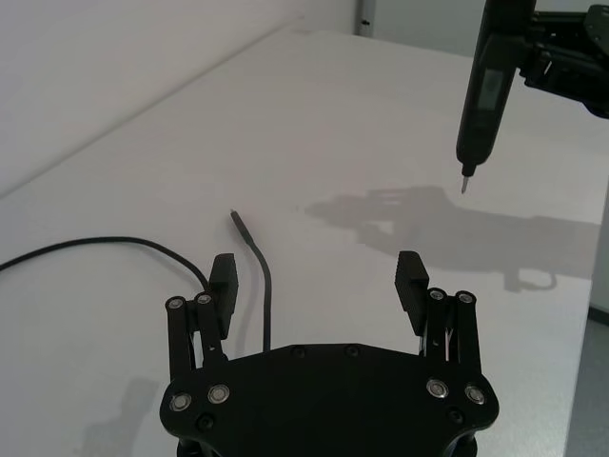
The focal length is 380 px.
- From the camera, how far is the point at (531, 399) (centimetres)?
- 22.9 centimetres
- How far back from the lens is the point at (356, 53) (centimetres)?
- 60.4 centimetres
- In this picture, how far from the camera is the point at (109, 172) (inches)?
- 15.6 inches
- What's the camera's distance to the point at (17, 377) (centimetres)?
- 24.7 centimetres
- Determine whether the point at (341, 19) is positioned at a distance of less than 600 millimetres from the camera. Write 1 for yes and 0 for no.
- 0
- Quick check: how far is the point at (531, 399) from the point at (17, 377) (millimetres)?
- 332 millimetres
